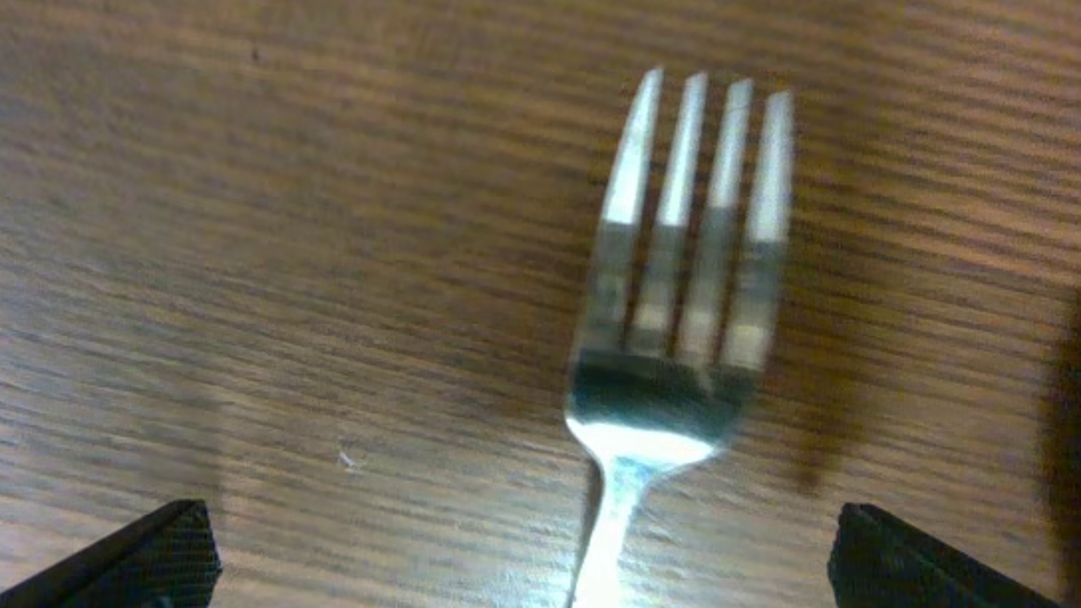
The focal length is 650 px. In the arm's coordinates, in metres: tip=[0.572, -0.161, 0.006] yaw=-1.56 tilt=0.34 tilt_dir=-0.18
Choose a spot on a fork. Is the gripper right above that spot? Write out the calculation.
Fork: at (656, 396)
Spot straight below the gripper: (512, 506)
Error right in the picture ≈ 0.022 m
Error up in the picture ≈ 0.019 m
Picture right, in the arm's axes = (cos(yaw), sin(yaw)) = (cos(-1.56), sin(-1.56)) = (0.011, -1.000)
Picture up, in the arm's axes = (-sin(yaw), cos(yaw)) = (1.000, 0.011)
Move = error right × picture right + error up × picture up = 0.022 × (0.011, -1.000) + 0.019 × (1.000, 0.011) = (0.019, -0.022) m
Goal = tip + move = (0.572, -0.161) + (0.019, -0.022) = (0.591, -0.183) m
Length of the move = √(0.019² + (-0.022)²) = 0.029 m
Lined up (within 0.02 m)? 0.029 ≥ 0.02, so no
